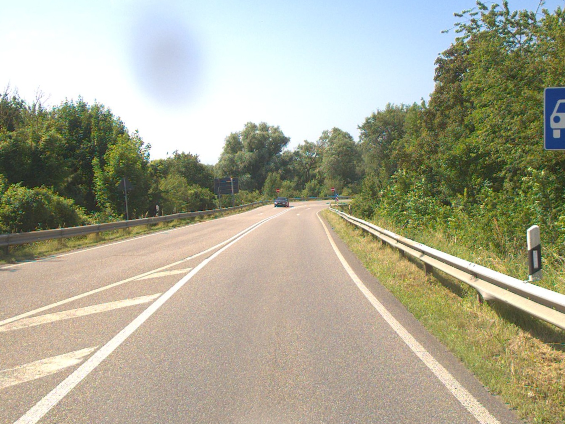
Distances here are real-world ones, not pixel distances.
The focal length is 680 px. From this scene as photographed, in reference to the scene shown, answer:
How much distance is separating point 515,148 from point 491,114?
4.20 metres

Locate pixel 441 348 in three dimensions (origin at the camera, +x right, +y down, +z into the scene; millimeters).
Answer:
(1680, 1382, 7195)

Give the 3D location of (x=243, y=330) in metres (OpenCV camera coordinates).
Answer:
(-0.47, 1.36, 8.20)

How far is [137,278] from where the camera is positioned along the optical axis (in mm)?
13588

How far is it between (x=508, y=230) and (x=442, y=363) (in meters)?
12.9

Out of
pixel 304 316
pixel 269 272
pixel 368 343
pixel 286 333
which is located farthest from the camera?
pixel 269 272

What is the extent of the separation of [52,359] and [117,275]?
25.6 ft

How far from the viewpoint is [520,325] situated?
7994mm

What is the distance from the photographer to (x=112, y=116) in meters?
55.0

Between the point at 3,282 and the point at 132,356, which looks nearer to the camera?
the point at 132,356

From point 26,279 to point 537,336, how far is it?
33.5 feet

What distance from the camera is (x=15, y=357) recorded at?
263 inches

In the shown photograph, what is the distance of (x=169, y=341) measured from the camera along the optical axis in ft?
24.6

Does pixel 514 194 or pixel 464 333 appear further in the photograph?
pixel 514 194

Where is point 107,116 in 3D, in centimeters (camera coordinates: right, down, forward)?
(-1418, -737, 5495)

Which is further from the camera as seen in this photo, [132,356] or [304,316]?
[304,316]

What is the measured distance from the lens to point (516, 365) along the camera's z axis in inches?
243

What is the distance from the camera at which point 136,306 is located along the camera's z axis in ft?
32.6

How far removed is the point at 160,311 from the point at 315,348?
294cm

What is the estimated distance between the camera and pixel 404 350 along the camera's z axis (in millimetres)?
7161

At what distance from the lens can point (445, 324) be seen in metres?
8.27

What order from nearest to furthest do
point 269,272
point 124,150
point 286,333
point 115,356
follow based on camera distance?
point 115,356
point 286,333
point 269,272
point 124,150

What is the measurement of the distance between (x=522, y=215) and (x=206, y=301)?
1151 centimetres
